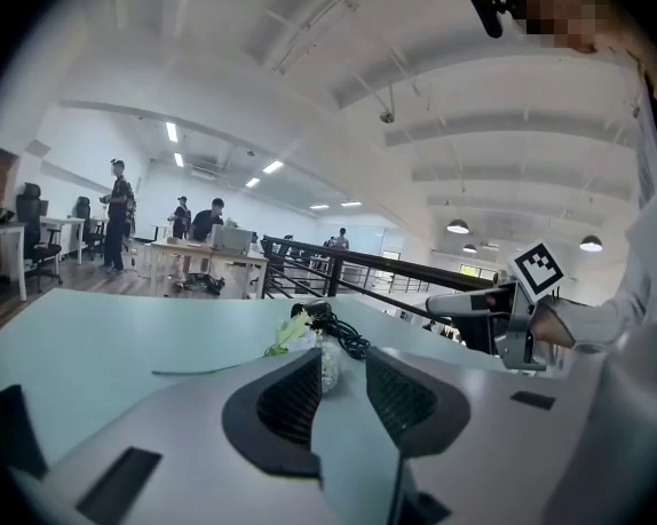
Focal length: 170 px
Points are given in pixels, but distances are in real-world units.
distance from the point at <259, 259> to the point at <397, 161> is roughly 4.01 m
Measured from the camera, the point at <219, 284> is 2.57 m away.
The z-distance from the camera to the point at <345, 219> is 5.67 m.
